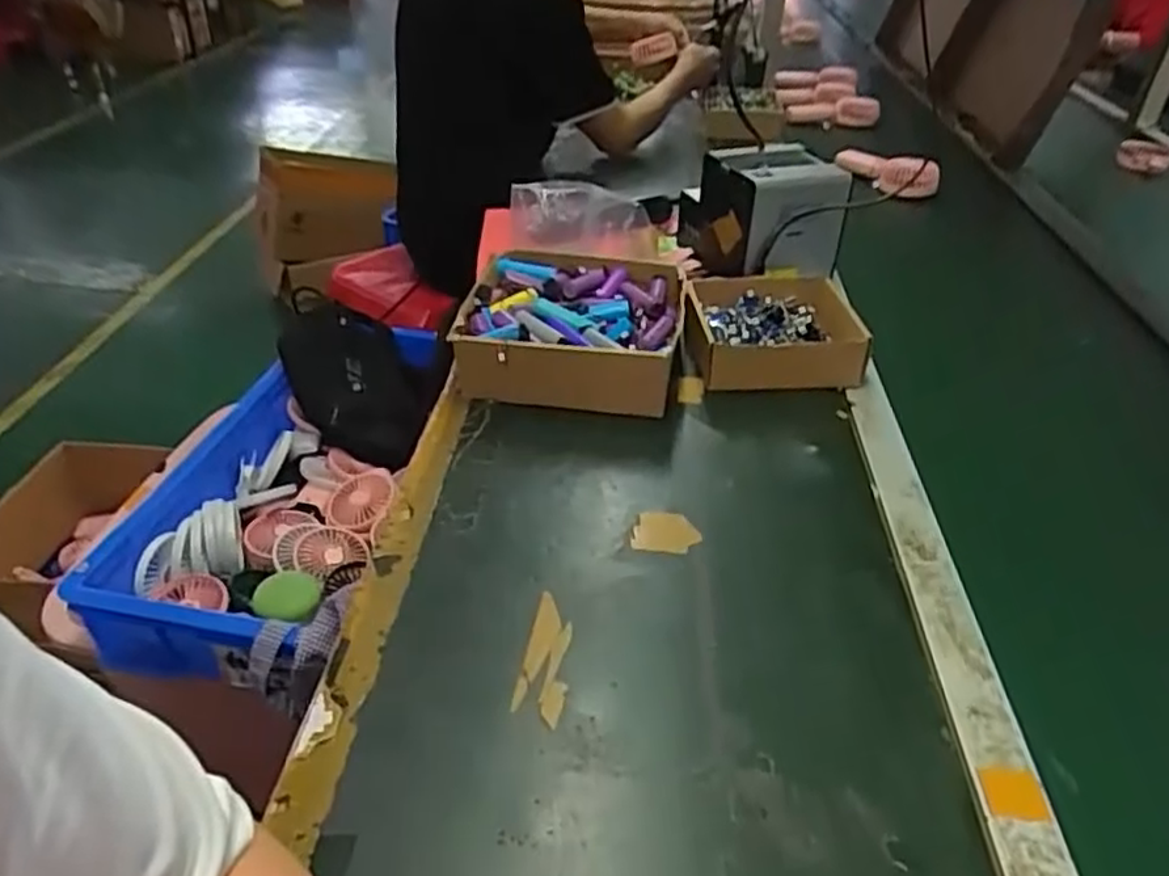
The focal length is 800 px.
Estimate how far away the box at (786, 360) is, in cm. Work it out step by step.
Endpoints: (685, 340), (870, 335)
Physical span ≈ 19.7 cm
Span in the image = √((870 − 685)² + (340 − 335)²) = 185 px
Distance from the camera = focal length × physical span / span in the image = 800 × 19.7 / 185 = 85.2 cm
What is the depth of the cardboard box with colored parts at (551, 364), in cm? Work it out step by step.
Endpoints: (447, 336), (680, 336)
Physical span ≈ 23.8 cm
Span in the image = 680 − 447 = 233 px
Distance from the camera = focal length × physical span / span in the image = 800 × 23.8 / 233 = 81.7 cm
